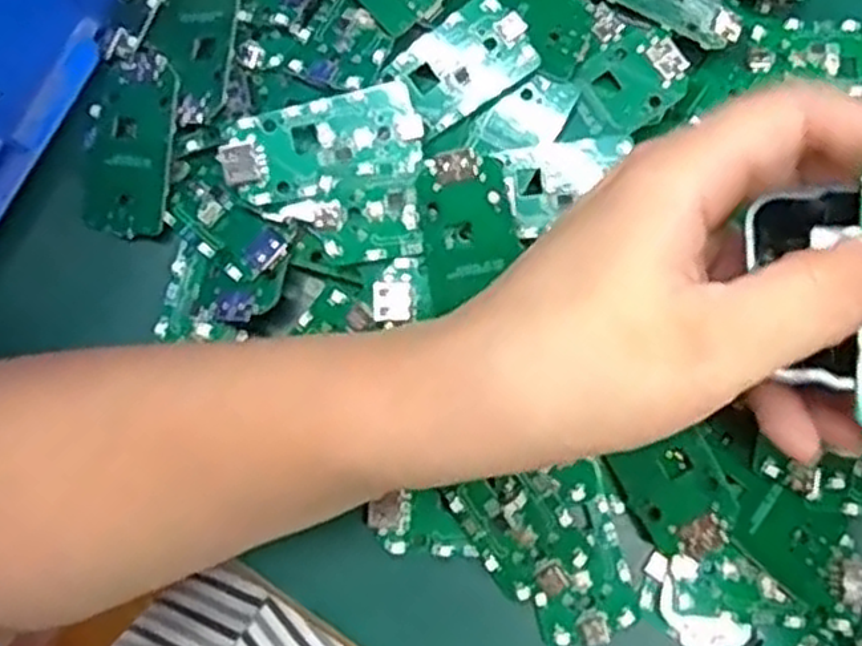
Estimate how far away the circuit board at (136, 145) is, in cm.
31.5
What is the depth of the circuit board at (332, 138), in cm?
29.0
